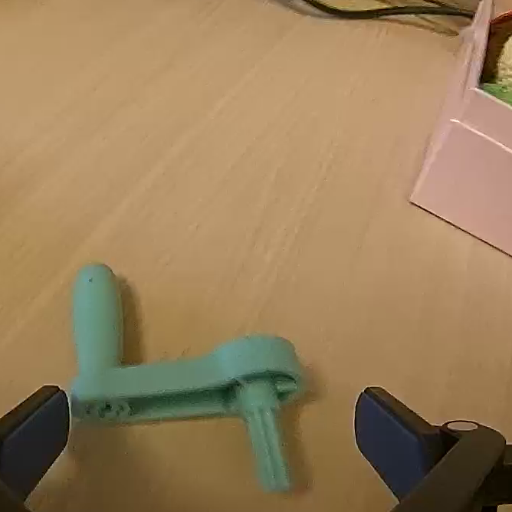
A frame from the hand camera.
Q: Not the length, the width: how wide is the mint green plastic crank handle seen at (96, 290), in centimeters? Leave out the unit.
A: 1.6
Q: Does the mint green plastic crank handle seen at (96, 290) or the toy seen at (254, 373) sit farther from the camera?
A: mint green plastic crank handle
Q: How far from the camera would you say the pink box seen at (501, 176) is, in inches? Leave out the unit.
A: 9.0
